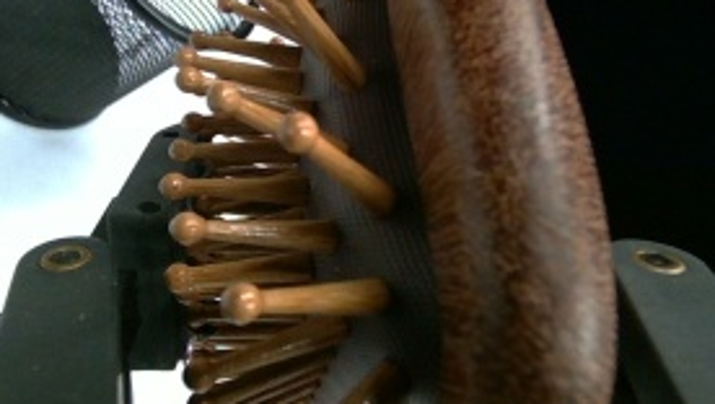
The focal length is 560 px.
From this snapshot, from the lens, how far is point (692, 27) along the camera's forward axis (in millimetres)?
1009

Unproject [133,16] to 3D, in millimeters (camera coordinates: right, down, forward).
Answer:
(-72, -60, 171)

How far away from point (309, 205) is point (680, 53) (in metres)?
1.12

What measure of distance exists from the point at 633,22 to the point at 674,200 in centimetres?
33.6

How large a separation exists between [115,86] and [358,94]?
0.539 ft

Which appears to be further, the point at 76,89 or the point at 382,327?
the point at 76,89

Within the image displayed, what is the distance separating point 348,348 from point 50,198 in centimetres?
19.6

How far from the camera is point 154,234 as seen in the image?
0.09m

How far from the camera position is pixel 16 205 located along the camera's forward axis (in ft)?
0.69

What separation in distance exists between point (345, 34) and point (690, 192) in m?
1.06

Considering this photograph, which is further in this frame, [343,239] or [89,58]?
[89,58]

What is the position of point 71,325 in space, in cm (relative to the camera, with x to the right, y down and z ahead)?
(-3.4, 1.5, 6.4)

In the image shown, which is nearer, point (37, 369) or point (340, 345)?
point (37, 369)

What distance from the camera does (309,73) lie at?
0.307 ft

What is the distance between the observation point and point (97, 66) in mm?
193

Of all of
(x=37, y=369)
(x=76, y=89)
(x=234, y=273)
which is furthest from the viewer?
(x=76, y=89)

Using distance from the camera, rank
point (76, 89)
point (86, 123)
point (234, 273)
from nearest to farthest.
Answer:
1. point (234, 273)
2. point (76, 89)
3. point (86, 123)

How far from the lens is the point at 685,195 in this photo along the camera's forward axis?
3.281 feet

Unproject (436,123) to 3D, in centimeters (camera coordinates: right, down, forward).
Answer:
(0.8, -0.8, 5.9)

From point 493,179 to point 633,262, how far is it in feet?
0.12

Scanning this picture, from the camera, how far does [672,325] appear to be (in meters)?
0.07

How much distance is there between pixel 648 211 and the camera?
1.03m

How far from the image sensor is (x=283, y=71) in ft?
0.31
